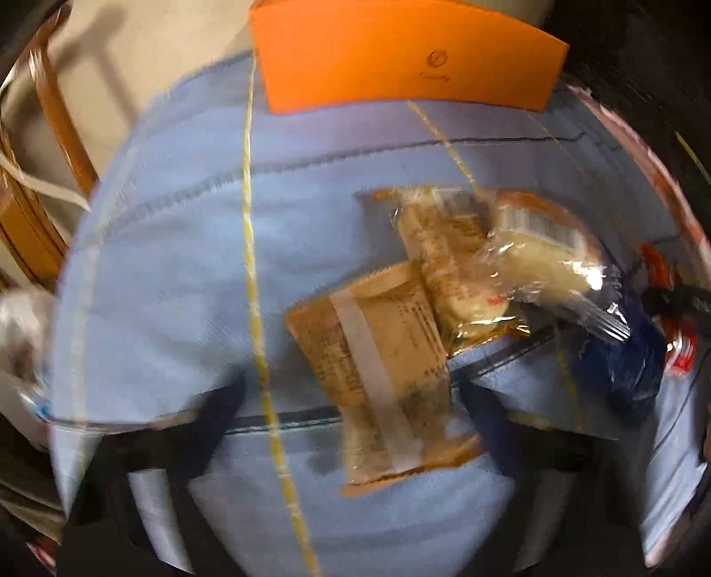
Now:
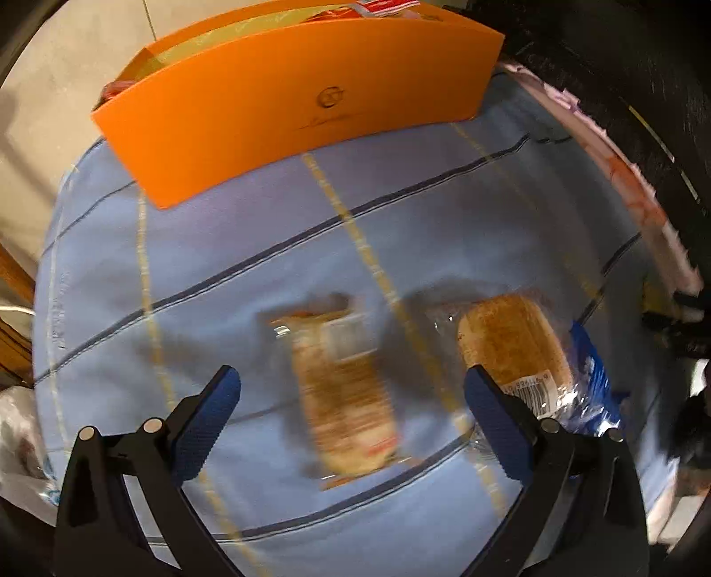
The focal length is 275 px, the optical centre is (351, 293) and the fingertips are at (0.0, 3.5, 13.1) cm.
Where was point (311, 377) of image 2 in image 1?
[427, 226]
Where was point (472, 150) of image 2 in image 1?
[541, 130]
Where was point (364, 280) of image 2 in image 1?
[462, 181]
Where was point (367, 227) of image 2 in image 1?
[461, 152]
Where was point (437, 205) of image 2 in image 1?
[514, 155]
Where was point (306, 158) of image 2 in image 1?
[410, 103]
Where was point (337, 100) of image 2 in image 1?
[442, 63]
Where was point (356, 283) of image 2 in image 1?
[455, 181]
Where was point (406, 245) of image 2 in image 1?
[491, 170]
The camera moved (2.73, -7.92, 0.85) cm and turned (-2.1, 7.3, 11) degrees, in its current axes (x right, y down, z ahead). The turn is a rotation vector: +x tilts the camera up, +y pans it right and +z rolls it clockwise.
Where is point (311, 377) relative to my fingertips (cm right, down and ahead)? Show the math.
Same point in image 1: (427, 226)
Lens distortion: small
Corrected for the turn = (427, 226) rotated by (2.1, -7.3, -11) degrees = (376, 207)
Parallax in y = 207 - 377 = -170 px
Pixels from centre = 207 - 293 = -86 px
Depth = (focal length · move down - pixels from centre · move ahead) / parallax = (275 · (-7.92) - (-86) · 0.85) / (-170) = (-2178 - (-73.1)) / (-170) = -2104.9 / (-170) = 12.4 cm
Right of the camera ≈ -1.9 cm
Down from the camera ≈ 4.0 cm
Offset = (right, down, depth) - fingertips = (-1.9, 4.0, 12.4) - (0.0, 3.5, 13.1) = (-1.9, 0.5, -0.7) cm
If I closed now, would that point be between the fingertips? yes
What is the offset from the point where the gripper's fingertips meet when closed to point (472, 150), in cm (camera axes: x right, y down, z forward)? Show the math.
Same point in image 1: (541, 130)
Lens distortion: too large to triangulate
Depth ≈ 19.7 cm
Right of the camera ≈ 10.5 cm
Down from the camera ≈ -12.4 cm
Offset = (right, down, depth) - fingertips = (10.5, -12.4, 19.7) - (0.0, 3.5, 13.1) = (10.5, -15.9, 6.6) cm
If I closed now, would that point be between the fingertips? no
